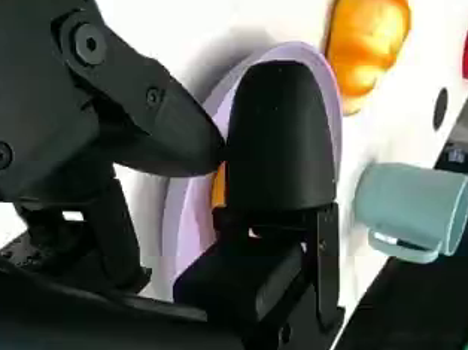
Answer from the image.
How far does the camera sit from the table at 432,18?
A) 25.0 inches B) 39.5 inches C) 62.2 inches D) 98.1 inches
A
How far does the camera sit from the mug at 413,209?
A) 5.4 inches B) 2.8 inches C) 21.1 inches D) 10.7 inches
C
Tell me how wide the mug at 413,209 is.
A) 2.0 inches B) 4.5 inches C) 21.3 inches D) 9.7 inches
B
